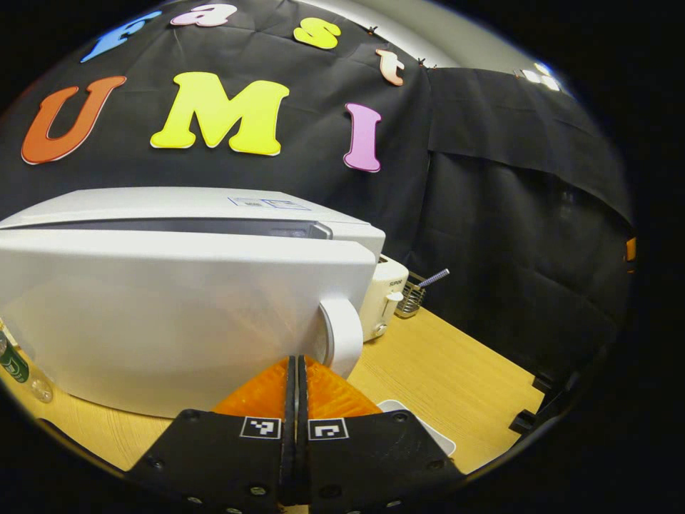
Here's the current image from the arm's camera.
**Any idea how far the point at <364, 216> is from the microwave door at <172, 314>? Round it. Tell me briefly. Don't guess: give 'skip' if it isn't shown.**
~75 cm

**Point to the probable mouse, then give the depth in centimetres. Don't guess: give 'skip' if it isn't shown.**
skip

